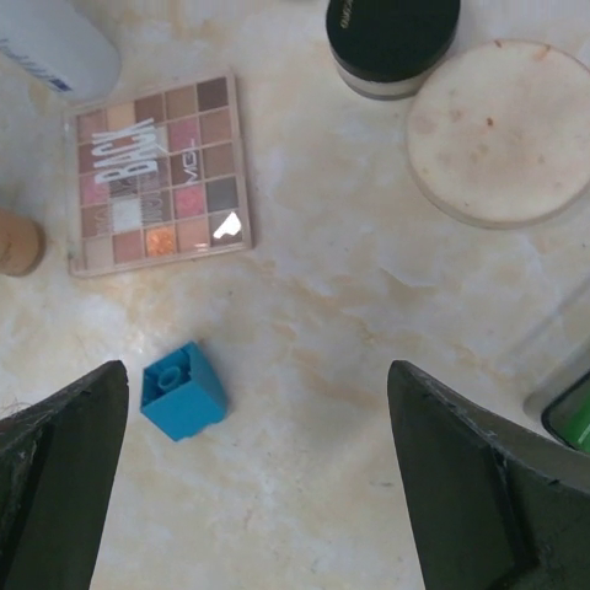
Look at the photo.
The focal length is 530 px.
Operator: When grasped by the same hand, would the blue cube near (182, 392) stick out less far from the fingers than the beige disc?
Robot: yes
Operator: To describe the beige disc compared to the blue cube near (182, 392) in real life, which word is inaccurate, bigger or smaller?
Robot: smaller
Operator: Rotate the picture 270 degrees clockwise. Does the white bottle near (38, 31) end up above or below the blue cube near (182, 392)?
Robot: below
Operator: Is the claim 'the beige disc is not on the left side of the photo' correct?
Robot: yes
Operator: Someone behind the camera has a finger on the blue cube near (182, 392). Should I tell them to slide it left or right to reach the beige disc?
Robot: right
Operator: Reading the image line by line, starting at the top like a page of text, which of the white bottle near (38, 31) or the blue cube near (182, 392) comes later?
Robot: the blue cube
